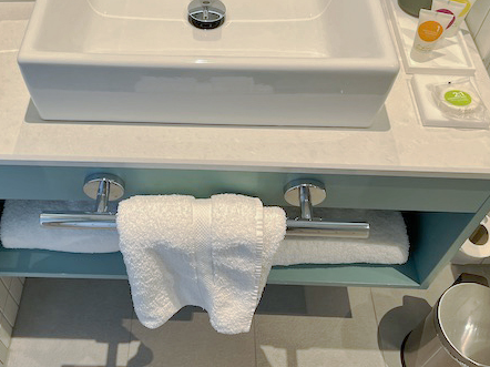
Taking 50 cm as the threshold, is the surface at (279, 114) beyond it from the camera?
yes
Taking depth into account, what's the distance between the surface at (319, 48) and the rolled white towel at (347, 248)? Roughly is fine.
approximately 30 cm
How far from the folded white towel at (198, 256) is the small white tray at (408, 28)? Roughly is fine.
approximately 43 cm
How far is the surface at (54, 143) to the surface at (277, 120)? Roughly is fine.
approximately 28 cm
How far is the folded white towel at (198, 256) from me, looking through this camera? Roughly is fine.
approximately 106 cm
